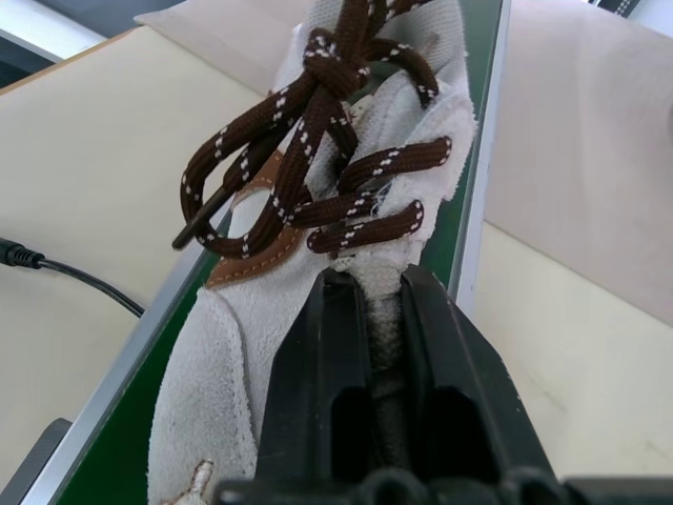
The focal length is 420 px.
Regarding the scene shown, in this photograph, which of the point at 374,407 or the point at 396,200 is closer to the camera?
the point at 374,407

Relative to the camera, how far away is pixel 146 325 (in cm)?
11.6

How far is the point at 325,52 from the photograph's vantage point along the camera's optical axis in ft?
0.290

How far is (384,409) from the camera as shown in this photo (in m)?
0.074

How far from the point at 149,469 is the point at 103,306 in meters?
0.111

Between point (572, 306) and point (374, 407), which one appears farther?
point (572, 306)

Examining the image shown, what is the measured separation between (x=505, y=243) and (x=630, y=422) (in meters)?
0.101

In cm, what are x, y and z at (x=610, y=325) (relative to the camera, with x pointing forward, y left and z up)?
(21.0, -14.2, -3.7)

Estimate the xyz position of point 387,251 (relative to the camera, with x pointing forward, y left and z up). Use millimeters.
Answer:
(95, -12, 0)

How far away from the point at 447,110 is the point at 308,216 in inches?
1.78

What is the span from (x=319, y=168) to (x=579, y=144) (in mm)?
262

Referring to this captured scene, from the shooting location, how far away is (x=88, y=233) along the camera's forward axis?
19.5 centimetres

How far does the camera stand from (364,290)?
90mm

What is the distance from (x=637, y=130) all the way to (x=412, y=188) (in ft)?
1.012

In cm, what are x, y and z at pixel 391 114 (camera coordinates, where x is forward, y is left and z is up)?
(10.6, -1.5, 3.6)

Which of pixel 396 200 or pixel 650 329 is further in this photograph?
pixel 650 329

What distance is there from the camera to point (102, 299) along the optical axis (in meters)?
0.179

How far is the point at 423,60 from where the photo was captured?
0.105 meters

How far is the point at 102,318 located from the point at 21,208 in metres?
0.074

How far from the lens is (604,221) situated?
0.252m

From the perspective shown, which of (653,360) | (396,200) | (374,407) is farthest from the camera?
(653,360)

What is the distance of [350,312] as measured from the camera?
3.08 inches

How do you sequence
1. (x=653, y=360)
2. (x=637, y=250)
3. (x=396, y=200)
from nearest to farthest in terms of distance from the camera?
(x=396, y=200) → (x=653, y=360) → (x=637, y=250)
